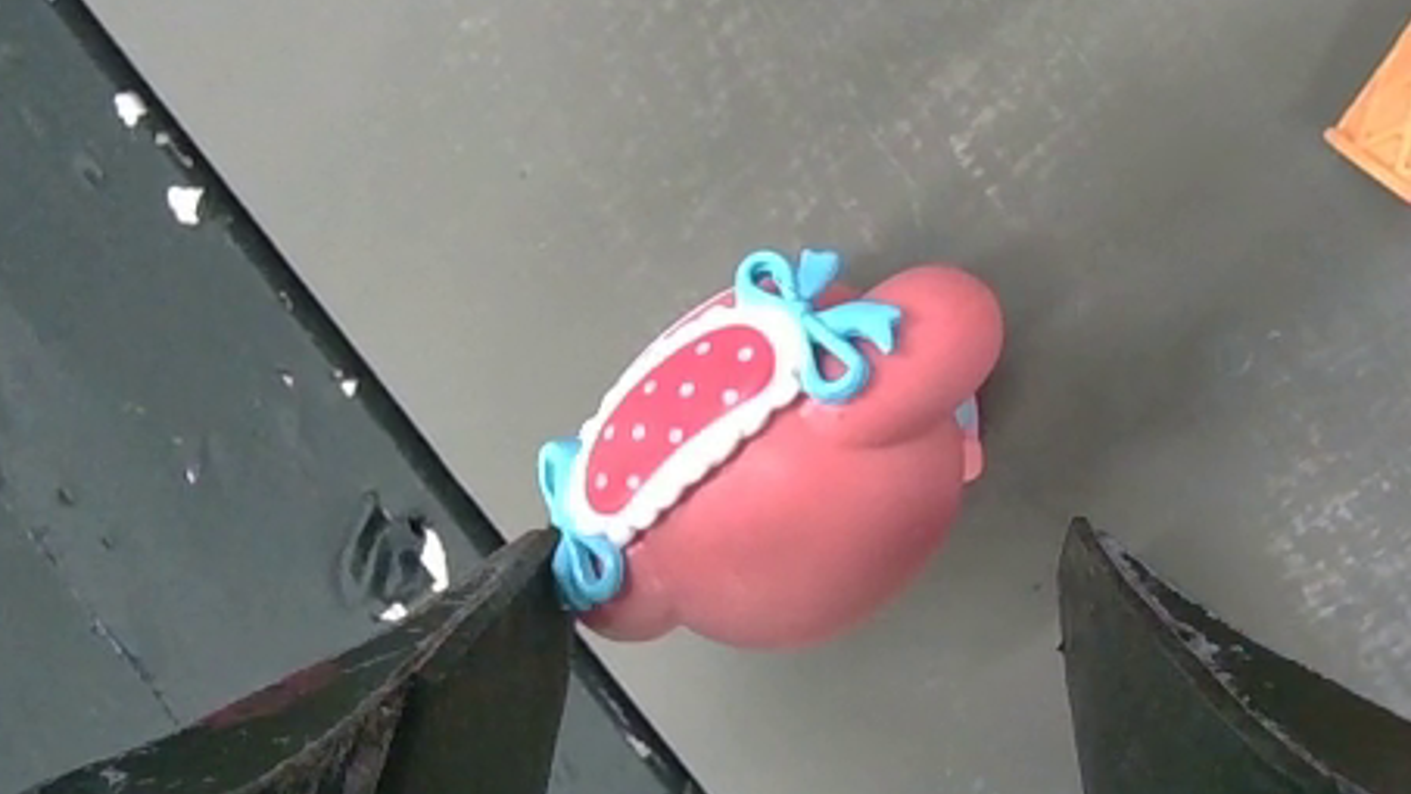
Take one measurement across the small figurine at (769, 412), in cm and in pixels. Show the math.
True size ≈ 4.2 cm
Edges: (757, 647), (778, 255)
Apparent size = √((778 - 757)² + (647 - 255)²) = 393 px
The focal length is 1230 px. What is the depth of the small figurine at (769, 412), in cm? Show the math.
Depth = focal length × true size / apparent size = 1230 × 4.2 / 393 = 13.1 cm
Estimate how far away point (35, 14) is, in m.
0.19
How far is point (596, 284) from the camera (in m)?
0.18
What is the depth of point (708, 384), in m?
0.12
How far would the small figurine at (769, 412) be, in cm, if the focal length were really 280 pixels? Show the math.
Depth = focal length × true size / apparent size = 280 × 4.2 / 393 = 3.0 cm
